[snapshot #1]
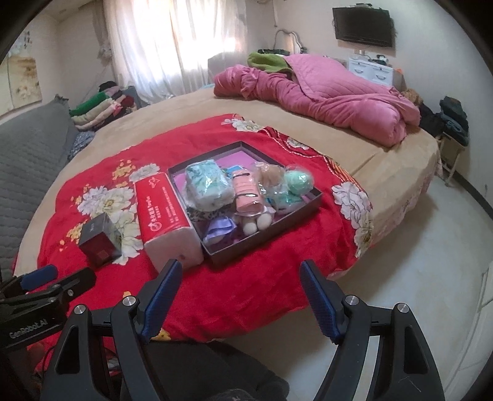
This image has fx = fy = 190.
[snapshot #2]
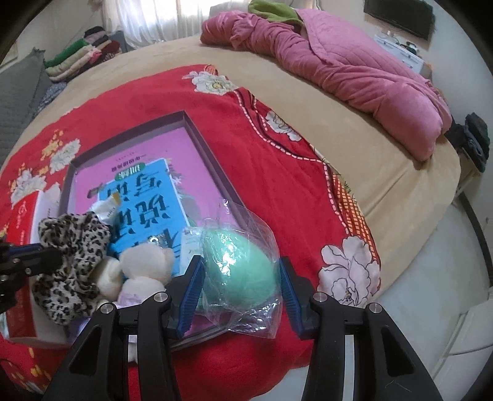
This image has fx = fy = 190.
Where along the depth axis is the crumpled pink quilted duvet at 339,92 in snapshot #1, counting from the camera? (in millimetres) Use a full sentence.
The picture puts the crumpled pink quilted duvet at 339,92 in snapshot #1 at a depth of 625 millimetres.
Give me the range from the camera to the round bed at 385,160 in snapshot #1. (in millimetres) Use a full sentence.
Seen from the camera, the round bed at 385,160 in snapshot #1 lies at a depth of 433 millimetres.
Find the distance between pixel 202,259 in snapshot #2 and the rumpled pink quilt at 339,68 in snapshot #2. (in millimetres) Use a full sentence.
The estimated distance from the rumpled pink quilt at 339,68 in snapshot #2 to pixel 202,259 in snapshot #2 is 526 millimetres.
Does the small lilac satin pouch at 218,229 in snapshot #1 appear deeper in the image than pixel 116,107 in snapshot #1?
No.
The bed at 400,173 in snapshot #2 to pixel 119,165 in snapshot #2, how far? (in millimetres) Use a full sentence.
The bed at 400,173 in snapshot #2 and pixel 119,165 in snapshot #2 sit about 485 millimetres from each other.
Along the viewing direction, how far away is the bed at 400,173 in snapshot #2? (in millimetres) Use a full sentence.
The distance between the lens and the bed at 400,173 in snapshot #2 is 259 millimetres.
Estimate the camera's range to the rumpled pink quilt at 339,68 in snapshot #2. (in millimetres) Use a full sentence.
As far as I can tell, the rumpled pink quilt at 339,68 in snapshot #2 is 335 millimetres from the camera.
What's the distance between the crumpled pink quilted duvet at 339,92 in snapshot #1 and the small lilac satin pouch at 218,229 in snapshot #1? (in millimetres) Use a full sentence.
The Euclidean distance from the crumpled pink quilted duvet at 339,92 in snapshot #1 to the small lilac satin pouch at 218,229 in snapshot #1 measures 780 millimetres.
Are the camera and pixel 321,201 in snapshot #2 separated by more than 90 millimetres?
Yes.
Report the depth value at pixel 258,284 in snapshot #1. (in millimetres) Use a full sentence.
In camera coordinates, pixel 258,284 in snapshot #1 has a depth of 262 millimetres.
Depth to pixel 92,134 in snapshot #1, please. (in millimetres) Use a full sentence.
From where the picture was taken, pixel 92,134 in snapshot #1 is about 1189 millimetres away.
